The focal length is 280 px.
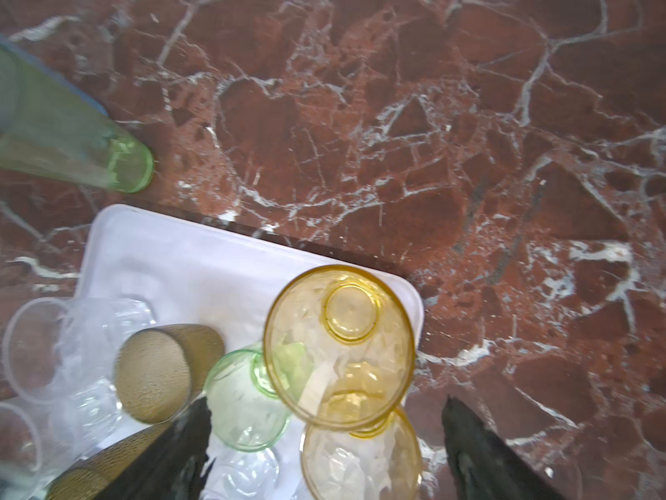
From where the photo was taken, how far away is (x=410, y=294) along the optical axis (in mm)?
279

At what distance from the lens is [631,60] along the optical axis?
0.911ft

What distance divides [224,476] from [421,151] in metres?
0.383

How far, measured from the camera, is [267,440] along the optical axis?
21.7 centimetres

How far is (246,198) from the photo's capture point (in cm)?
31.6

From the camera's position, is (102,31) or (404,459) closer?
(404,459)

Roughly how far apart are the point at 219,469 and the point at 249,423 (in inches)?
4.82

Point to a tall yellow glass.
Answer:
(341,346)

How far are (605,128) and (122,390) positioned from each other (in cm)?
49.2

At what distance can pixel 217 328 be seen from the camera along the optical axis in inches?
12.12

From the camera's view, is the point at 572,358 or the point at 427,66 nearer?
the point at 572,358

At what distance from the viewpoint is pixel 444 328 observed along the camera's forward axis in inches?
11.12

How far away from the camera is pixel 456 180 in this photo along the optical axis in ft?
0.951

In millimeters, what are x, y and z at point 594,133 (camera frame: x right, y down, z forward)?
(250, -103, 278)

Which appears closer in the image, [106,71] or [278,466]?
[278,466]

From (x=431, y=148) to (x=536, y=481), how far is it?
278 mm

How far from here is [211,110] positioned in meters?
0.328

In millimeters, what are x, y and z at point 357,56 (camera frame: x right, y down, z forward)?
(26, -197, 310)
